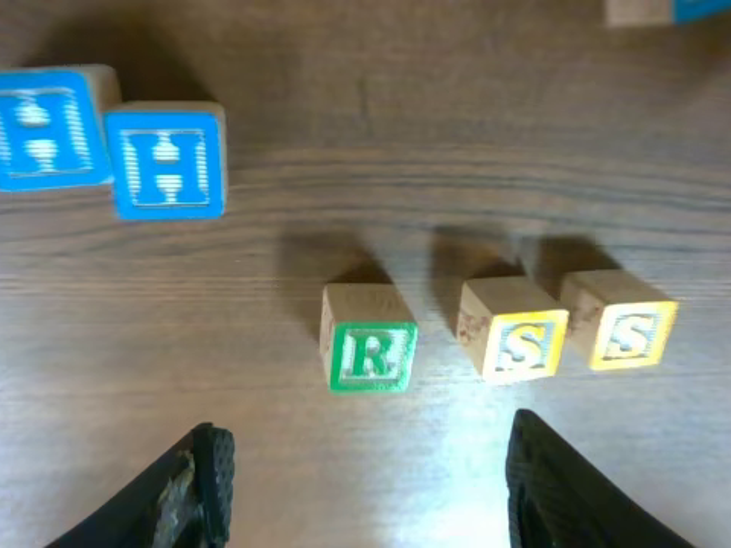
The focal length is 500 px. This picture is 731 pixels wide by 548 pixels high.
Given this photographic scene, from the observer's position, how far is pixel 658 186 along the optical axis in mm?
212

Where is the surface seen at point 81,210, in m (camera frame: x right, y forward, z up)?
(-0.100, 0.171, 0.022)

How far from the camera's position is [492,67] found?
0.586 feet

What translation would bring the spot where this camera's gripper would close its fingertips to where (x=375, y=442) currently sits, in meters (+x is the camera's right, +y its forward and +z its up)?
(0.008, 0.145, -0.048)

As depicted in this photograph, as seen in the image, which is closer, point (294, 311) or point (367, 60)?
point (367, 60)

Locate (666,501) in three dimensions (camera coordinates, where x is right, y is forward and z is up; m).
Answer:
(0.184, 0.304, -0.139)

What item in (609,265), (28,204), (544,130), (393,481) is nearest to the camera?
(28,204)

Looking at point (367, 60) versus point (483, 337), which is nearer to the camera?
point (367, 60)

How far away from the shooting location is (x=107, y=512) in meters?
0.062

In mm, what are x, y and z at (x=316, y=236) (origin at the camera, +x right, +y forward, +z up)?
(-19, 192, 14)

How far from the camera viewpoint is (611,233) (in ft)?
0.712

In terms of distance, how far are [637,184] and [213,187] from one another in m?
0.172

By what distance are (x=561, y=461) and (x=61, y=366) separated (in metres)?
0.192

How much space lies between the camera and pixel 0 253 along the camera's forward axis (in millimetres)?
171

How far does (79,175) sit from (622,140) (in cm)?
19.6

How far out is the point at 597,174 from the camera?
0.670 feet

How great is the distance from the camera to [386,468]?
0.815 ft

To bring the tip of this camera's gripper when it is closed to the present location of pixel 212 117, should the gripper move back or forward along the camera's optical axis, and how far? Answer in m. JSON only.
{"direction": "forward", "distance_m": 0.044}

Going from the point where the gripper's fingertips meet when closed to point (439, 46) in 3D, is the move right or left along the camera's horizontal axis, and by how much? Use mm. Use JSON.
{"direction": "right", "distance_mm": 29}

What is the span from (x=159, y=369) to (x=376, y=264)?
0.100 m

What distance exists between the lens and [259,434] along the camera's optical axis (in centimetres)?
22.5

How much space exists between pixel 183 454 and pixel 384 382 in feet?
0.390

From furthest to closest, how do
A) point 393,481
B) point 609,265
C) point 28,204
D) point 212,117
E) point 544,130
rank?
1. point 393,481
2. point 609,265
3. point 544,130
4. point 28,204
5. point 212,117

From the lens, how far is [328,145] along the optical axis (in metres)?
0.178

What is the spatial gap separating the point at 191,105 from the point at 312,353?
0.111 meters

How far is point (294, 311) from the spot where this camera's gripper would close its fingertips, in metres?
0.112

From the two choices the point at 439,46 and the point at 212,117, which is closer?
the point at 212,117
